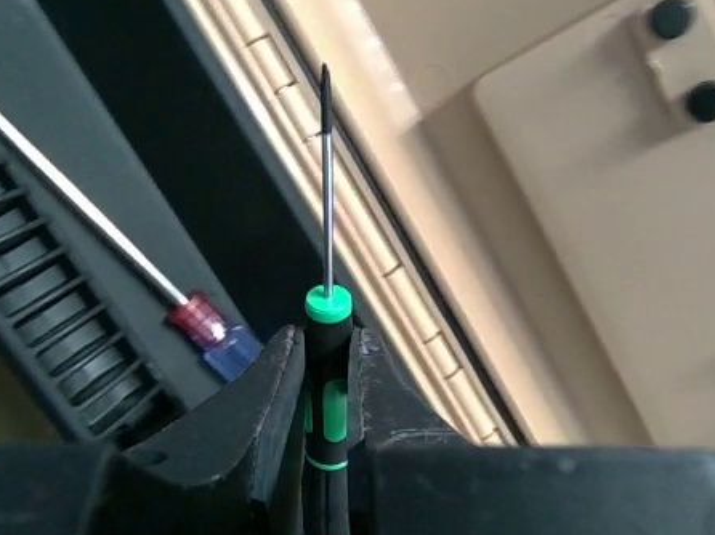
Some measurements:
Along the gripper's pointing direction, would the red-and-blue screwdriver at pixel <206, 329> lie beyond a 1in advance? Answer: yes
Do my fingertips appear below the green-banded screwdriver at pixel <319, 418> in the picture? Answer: no
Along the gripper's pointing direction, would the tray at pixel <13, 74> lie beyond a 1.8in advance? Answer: yes
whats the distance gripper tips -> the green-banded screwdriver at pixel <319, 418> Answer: roughly 0.8in
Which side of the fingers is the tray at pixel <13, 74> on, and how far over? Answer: left: 4.1in
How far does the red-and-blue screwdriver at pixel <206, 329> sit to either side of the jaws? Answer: left: 1.8in
